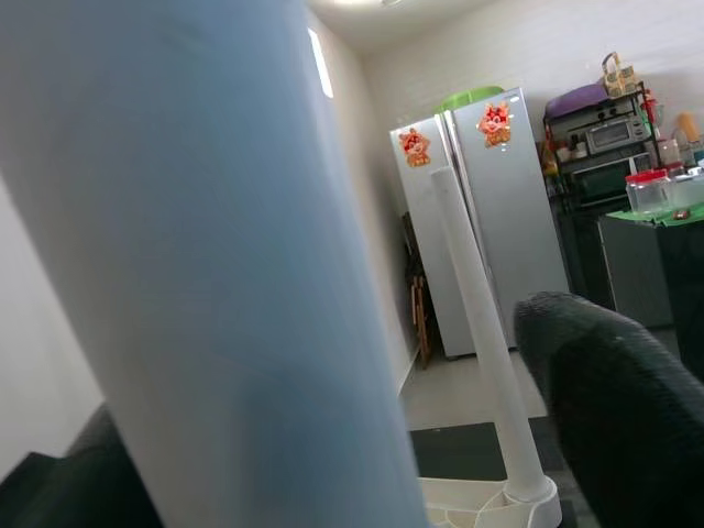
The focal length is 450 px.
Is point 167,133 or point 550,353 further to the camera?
point 550,353

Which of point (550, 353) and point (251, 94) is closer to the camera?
point (251, 94)

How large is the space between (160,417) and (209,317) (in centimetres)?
1.4

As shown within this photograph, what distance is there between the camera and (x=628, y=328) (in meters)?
0.07

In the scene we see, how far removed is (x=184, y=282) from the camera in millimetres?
50

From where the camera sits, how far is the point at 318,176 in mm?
56

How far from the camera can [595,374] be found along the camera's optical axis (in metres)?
0.07

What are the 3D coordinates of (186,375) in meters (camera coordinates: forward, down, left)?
(0.052, 0.013, 0.020)

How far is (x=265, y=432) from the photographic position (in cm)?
5.4

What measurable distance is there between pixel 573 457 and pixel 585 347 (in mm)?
18

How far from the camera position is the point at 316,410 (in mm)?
55

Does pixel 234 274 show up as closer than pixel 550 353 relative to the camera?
Yes

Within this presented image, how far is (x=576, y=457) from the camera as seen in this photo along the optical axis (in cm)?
7.1

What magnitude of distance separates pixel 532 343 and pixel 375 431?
0.04 m

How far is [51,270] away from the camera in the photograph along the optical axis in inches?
2.32

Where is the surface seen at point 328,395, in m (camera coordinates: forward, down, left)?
(0.056, 0.016, 0.003)

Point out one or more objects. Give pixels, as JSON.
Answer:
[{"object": "fridge", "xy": [495, 220]}, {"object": "microwave", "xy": [611, 132]}]
